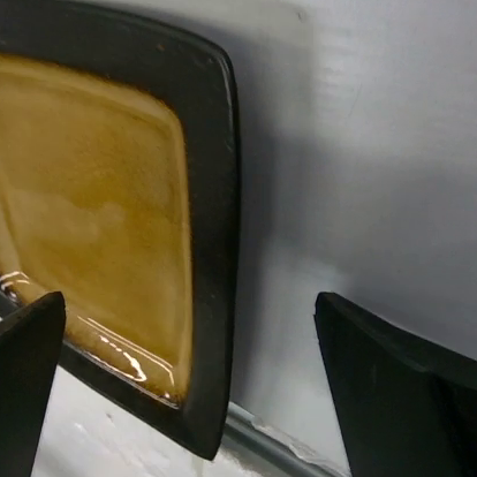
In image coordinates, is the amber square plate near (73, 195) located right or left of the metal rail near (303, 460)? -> left
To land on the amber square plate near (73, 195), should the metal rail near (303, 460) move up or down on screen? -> up
